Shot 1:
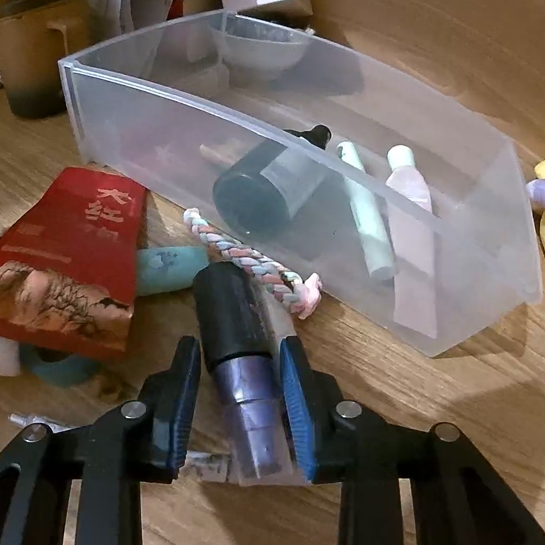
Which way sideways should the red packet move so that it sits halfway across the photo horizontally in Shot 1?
Right

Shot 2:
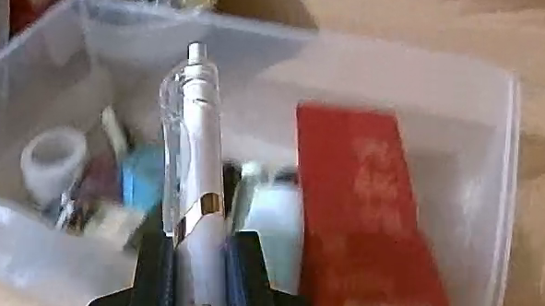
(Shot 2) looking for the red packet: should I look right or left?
Right

